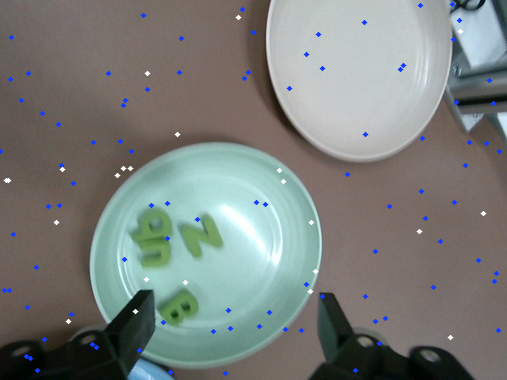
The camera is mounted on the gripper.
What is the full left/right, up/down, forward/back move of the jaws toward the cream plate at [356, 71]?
Right by 10.8 cm, up by 16.8 cm and forward by 14.8 cm.
